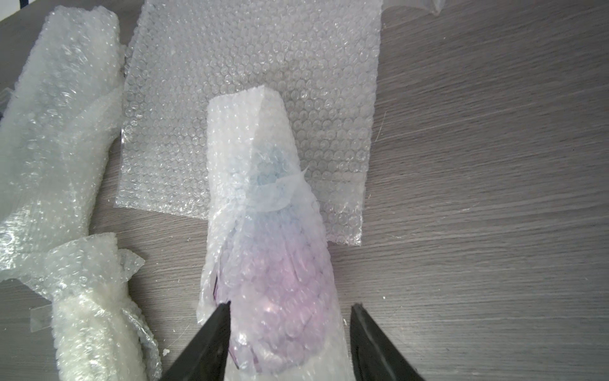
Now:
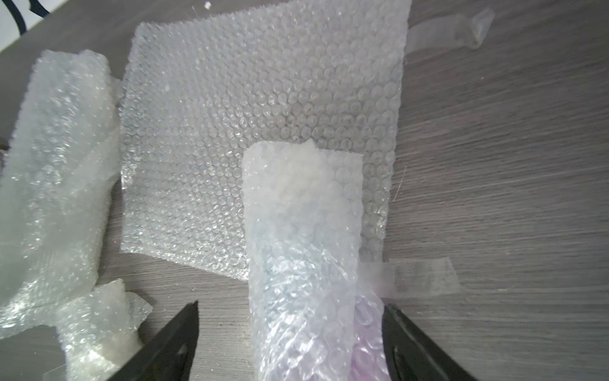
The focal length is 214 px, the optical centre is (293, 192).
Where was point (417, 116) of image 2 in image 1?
[394, 69]
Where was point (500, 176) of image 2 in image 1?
[460, 115]
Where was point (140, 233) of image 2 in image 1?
[136, 188]
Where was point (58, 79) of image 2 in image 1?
[71, 29]
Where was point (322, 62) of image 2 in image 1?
[316, 26]
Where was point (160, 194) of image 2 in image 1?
[159, 148]
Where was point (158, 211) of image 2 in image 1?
[156, 166]
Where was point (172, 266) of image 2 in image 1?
[168, 219]
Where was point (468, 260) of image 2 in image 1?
[438, 186]
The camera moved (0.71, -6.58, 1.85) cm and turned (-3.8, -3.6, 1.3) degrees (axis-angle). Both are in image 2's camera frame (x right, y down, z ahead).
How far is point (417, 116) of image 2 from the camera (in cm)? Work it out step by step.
Same point in image 1: (394, 69)
Lens distortion: small, but non-square pixels can throw off triangulation
Depth ≈ 16.3 cm
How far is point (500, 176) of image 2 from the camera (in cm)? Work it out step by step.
Same point in image 1: (460, 115)
Lens distortion: small
Without the rotation = (460, 115) rotated by (3.8, 3.6, -1.3) degrees = (486, 90)
Parallax in y = 90 - 176 = -86 px
Pixels from centre = 90 - 192 = -102 px
Depth = (focal length × move down - pixels from centre × move ahead) / parallax = (214 × (-6.58) - (-102) × 1.85) / (-86) = (-1408.12 - (-188.7)) / (-86) = -1219.42 / (-86) = 14.2 cm
